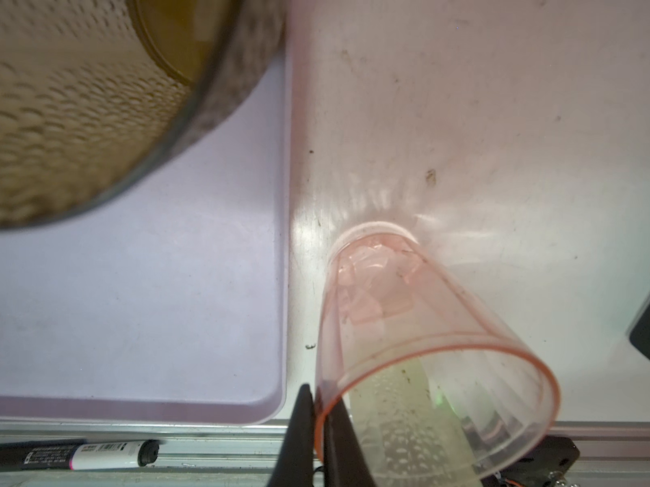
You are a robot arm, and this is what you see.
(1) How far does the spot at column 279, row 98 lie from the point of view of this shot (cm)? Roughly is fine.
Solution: I'd estimate 11 cm.
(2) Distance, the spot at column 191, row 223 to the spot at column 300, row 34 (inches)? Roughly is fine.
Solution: It comes to 4 in.
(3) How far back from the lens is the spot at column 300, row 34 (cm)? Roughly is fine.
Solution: About 11 cm.
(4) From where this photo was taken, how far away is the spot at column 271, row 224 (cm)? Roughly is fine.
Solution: I'd estimate 14 cm.
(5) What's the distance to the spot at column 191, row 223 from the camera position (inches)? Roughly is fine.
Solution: That's 5 in.
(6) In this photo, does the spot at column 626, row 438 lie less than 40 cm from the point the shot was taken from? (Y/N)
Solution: Y.
